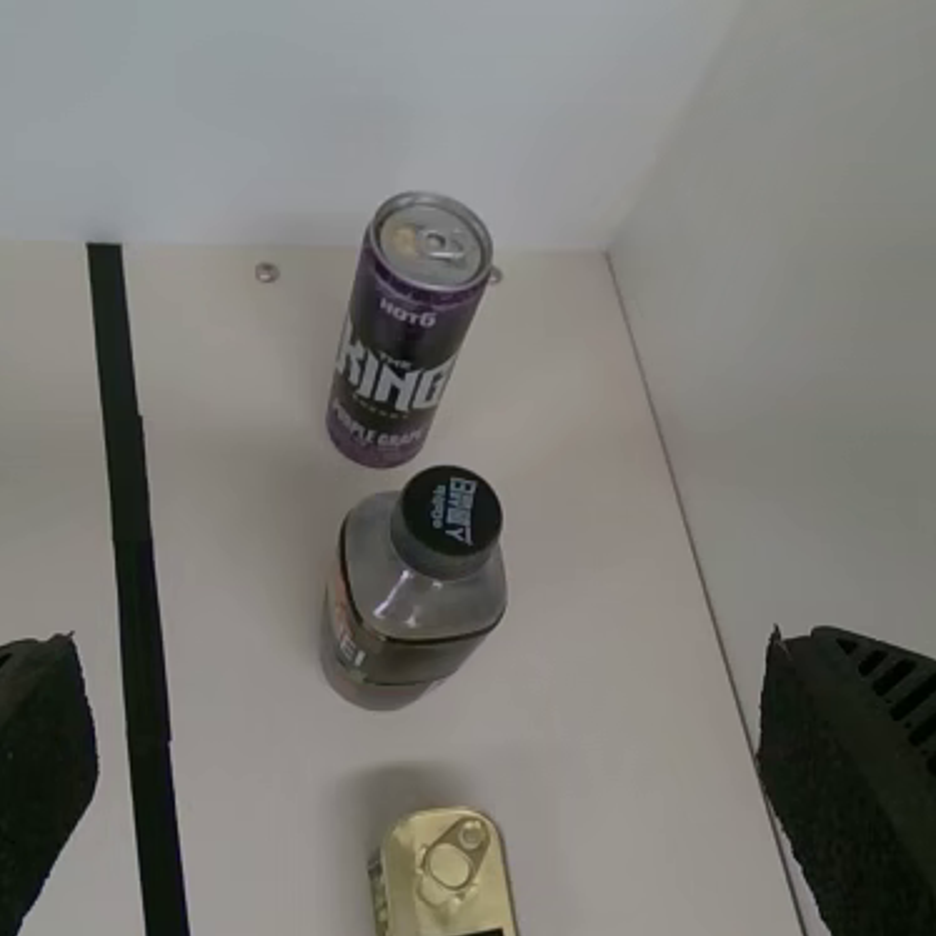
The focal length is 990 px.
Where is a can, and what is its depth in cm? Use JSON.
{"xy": [426, 244], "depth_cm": 42.3}
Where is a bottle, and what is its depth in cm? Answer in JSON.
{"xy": [414, 599], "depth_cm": 38.0}
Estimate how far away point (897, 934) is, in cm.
8.0
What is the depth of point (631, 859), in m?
0.502
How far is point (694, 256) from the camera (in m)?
0.560
